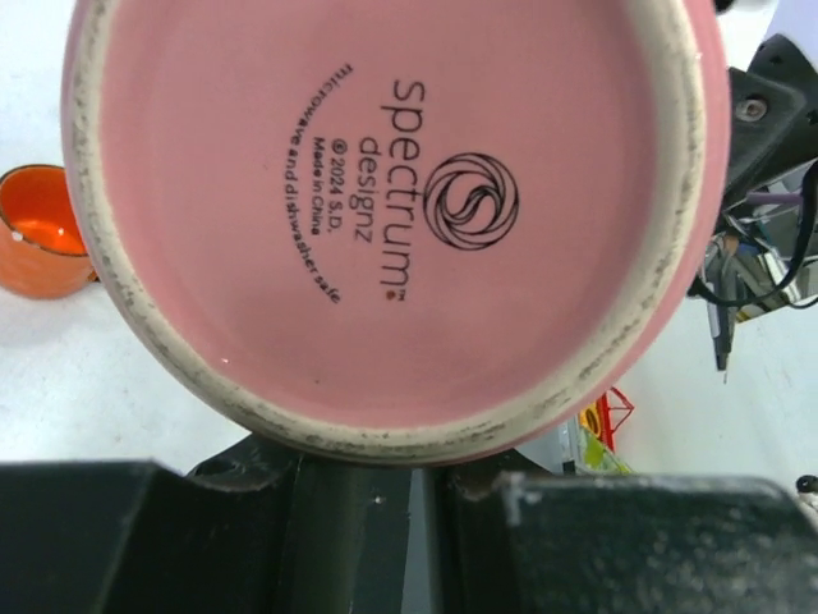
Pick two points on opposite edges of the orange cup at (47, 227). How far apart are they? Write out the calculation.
True span ≈ 11.3 cm
Endpoints: (47, 165), (47, 297)
Span in pixels = 297 - 165 = 132 px
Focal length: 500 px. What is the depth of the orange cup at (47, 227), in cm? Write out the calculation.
Distance from the camera = focal length × true span / span in pixels = 500 × 11.3 / 132 = 42.8 cm
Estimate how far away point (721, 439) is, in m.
2.244
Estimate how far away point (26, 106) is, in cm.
50.5
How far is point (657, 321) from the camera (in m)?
0.068
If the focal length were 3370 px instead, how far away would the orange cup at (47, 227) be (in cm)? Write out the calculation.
Distance from the camera = focal length × true span / span in pixels = 3370 × 11.3 / 132 = 288.5 cm
